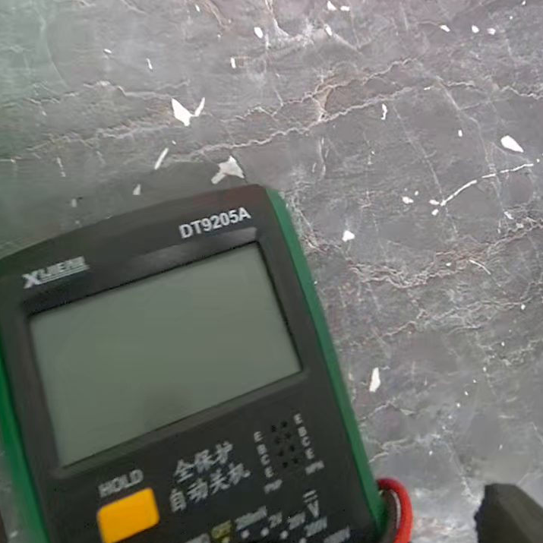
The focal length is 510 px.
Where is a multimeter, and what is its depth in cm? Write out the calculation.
Pixel: (198, 490)
Endpoints: (15, 495), (348, 403)
Size in pixels = √((348 - 15)² + (495 - 403)²) = 345 px
True size ≈ 7.7 cm
Distance from the camera = focal length · true size / size in pixels = 510 · 7.7 / 345 = 11.4 cm
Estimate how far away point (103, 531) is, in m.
0.108
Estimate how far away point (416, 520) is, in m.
0.152
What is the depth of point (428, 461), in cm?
15.7
